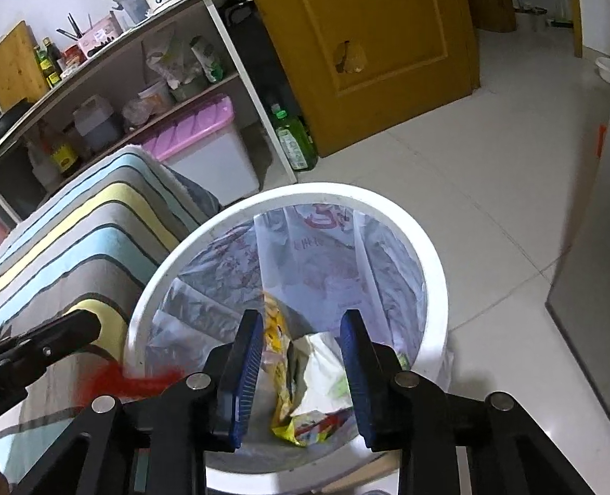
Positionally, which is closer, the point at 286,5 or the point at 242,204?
the point at 242,204

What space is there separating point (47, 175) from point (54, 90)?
21.79 inches

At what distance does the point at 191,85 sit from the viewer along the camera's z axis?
1021 millimetres

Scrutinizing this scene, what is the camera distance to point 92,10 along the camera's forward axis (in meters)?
0.709

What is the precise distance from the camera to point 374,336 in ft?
1.160

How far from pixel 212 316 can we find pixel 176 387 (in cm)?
24.6

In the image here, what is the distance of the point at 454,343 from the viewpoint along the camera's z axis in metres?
0.584

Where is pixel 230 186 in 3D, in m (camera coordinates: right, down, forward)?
(-0.263, -0.217, 1.100)

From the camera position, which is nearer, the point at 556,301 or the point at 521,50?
the point at 556,301

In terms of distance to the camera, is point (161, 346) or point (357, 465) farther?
point (161, 346)

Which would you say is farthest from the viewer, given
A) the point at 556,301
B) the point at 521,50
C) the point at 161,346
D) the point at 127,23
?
the point at 521,50

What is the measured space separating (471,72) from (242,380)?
150.7 cm

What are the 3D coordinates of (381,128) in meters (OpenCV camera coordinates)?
(0.299, -0.459, 1.156)

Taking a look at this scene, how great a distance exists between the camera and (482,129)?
1000 millimetres

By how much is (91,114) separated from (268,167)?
2.527ft

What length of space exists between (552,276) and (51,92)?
4.666 feet

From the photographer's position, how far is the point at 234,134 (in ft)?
3.220

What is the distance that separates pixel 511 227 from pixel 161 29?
1.251m

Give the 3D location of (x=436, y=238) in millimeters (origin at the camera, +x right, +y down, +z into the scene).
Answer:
(338, -23, 779)

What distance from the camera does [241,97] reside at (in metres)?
1.227

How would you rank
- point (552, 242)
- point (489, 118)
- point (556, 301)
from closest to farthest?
point (556, 301) → point (552, 242) → point (489, 118)

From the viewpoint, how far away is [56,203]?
431 millimetres

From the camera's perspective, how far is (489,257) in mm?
681
